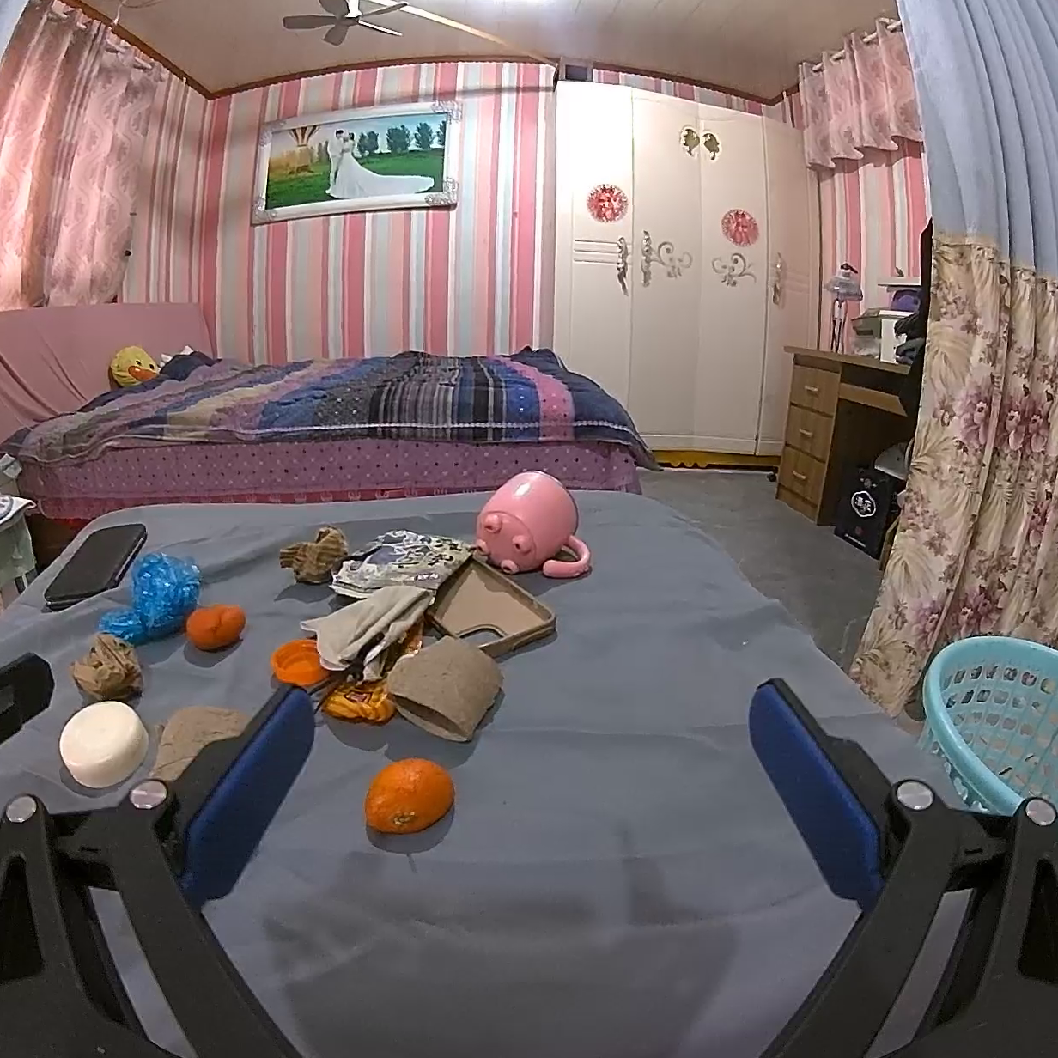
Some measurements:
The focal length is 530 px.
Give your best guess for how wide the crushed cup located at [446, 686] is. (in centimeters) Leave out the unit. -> 5.8
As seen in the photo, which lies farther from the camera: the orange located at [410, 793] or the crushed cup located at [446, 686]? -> crushed cup
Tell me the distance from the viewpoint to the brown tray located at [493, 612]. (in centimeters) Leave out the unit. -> 39.3
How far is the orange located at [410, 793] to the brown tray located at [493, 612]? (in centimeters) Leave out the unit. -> 19.3
